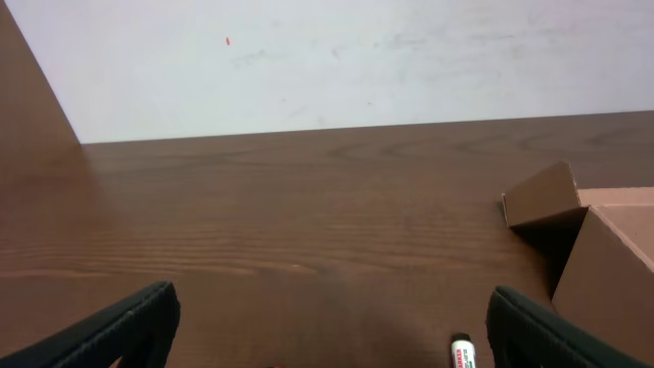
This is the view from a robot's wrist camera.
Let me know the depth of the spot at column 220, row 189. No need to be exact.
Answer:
19 in.
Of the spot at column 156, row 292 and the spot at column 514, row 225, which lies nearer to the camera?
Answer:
The spot at column 156, row 292.
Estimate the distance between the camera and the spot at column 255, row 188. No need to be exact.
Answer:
18 in.
